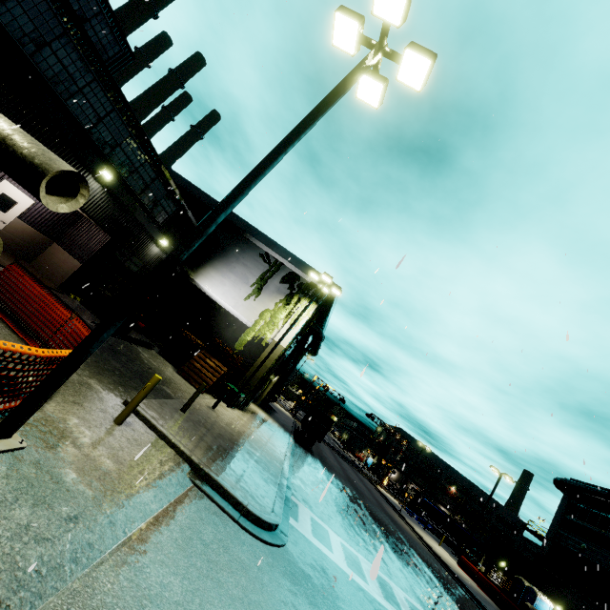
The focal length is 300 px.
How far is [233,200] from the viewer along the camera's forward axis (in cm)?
539

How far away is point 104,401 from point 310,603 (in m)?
6.53

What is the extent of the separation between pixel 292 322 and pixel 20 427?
1701 cm

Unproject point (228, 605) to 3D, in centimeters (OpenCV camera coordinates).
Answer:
(-119, 468, 475)

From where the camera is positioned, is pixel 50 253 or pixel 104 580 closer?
pixel 104 580

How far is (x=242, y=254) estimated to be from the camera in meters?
23.2

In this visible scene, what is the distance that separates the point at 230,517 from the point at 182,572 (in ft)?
8.70

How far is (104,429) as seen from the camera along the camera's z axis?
6488mm

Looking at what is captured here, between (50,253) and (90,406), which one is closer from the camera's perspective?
(90,406)

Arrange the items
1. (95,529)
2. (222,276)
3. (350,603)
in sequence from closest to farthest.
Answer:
(95,529), (350,603), (222,276)

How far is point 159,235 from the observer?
18266 millimetres

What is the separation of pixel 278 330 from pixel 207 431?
11.1 metres

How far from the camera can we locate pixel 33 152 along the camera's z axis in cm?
671

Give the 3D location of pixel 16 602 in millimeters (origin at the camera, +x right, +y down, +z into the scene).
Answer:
(-2714, 2804, 2871)

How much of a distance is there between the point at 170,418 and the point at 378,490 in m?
44.4

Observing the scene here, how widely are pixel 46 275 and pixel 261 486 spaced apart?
14182mm

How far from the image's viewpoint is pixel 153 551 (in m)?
4.66

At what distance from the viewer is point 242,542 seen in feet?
21.8

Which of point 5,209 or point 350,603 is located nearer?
point 350,603

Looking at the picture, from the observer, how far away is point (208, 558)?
17.7 feet

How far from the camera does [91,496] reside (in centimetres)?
459

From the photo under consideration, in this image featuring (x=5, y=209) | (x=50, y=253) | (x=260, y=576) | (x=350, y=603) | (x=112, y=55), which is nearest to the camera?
(x=260, y=576)

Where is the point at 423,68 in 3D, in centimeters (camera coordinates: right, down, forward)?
(248, -496, 639)
